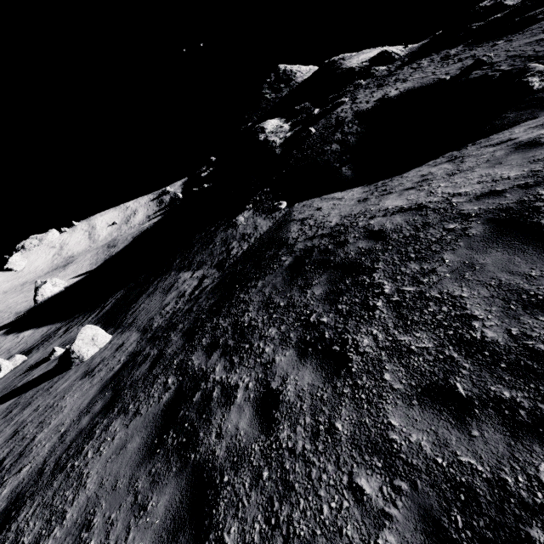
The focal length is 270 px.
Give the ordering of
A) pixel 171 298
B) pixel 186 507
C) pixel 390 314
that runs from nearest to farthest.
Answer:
pixel 186 507
pixel 390 314
pixel 171 298

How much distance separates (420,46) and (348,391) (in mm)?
36174

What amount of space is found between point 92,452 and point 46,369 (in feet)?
35.5

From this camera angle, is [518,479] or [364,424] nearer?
[518,479]

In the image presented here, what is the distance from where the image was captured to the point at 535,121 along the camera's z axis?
7809 millimetres

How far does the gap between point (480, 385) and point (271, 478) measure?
84.8 inches

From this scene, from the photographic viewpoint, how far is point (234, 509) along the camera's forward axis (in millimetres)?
2662

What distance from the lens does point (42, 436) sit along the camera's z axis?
6.43 meters

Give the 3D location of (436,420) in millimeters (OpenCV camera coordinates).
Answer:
(1434, 1293, 2371)

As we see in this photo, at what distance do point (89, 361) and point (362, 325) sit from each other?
10.4 meters

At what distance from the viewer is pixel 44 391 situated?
952cm

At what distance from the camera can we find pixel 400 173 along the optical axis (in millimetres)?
10367

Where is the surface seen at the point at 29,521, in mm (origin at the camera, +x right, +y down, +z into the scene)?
(-3567, 3667, 3998)

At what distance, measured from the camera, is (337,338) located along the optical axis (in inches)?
152

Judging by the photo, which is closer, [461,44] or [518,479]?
[518,479]

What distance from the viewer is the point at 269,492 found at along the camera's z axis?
262 cm

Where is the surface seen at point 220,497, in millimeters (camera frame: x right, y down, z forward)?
(-536, 2351, 2834)

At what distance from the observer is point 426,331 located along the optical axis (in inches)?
125

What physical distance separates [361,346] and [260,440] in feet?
5.45

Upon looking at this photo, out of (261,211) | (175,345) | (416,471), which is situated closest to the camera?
(416,471)

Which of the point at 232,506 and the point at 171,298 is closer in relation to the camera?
the point at 232,506

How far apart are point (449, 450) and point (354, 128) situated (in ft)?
63.3

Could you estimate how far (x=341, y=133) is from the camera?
1808 centimetres
